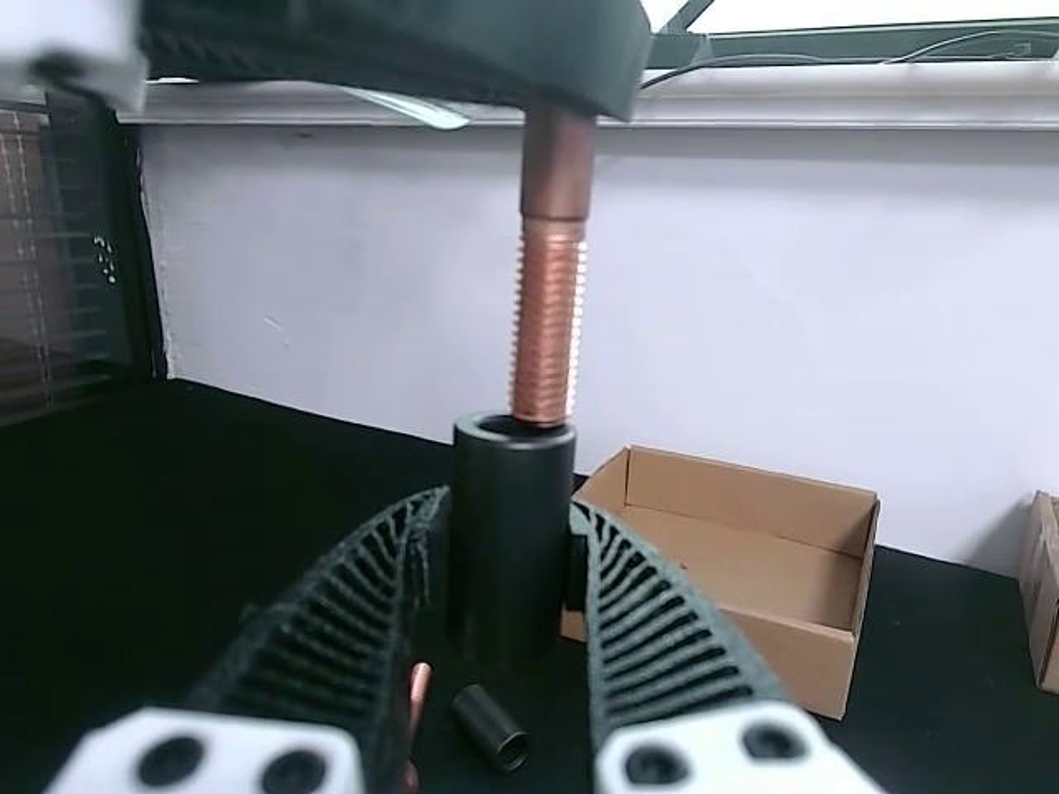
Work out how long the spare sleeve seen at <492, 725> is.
Approx. 1.5 inches
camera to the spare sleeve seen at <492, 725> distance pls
Approx. 11.8 inches
